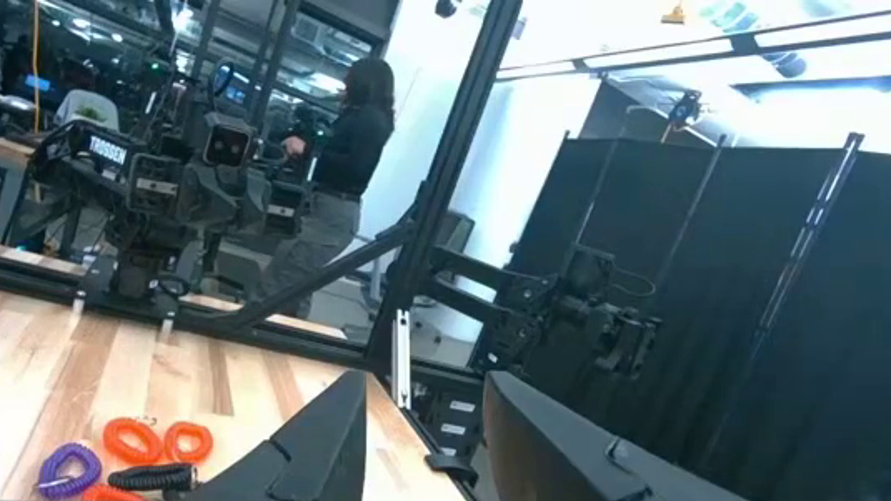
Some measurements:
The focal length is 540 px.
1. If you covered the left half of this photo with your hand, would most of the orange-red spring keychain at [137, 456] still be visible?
No
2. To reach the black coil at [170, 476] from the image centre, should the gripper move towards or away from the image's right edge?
Away from
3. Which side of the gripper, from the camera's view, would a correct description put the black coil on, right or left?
Left
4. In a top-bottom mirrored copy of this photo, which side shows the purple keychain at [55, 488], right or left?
Left
